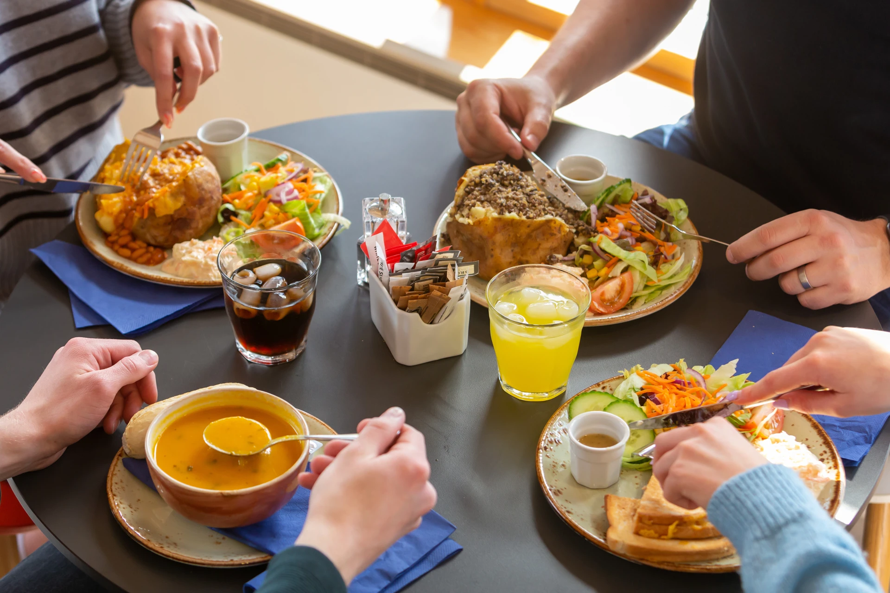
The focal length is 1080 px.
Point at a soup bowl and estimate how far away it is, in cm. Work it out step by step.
Pixel: (225, 500)
Endpoints: (179, 512), (286, 402)
Apparent size = √((286 − 179)² + (512 − 402)²) = 153 px
Physical size ≈ 12.0 cm
Depth = focal length × physical size / apparent size = 1080 × 12.0 / 153 = 84.7 cm
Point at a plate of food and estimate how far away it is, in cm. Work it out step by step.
Pixel: (637, 490)
Endpoints: (541, 484), (832, 444)
Apparent size = √((832 − 541)² + (484 − 444)²) = 294 px
Physical size ≈ 24.8 cm
Depth = focal length × physical size / apparent size = 1080 × 24.8 / 294 = 91.1 cm
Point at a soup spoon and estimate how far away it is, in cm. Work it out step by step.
Pixel: (250, 436)
Endpoints: (204, 436), (357, 438)
Apparent size = √((357 − 204)² + (438 − 436)²) = 153 px
Physical size ≈ 12.6 cm
Depth = focal length × physical size / apparent size = 1080 × 12.6 / 153 = 88.9 cm
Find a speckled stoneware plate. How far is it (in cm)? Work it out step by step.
Pixel: (634, 482)
Endpoints: (543, 485), (845, 477)
Apparent size = √((845 − 543)² + (485 − 477)²) = 302 px
Physical size ≈ 25.5 cm
Depth = focal length × physical size / apparent size = 1080 × 25.5 / 302 = 91.2 cm
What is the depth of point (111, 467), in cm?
90.5
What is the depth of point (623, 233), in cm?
120.1
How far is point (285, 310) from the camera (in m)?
1.005
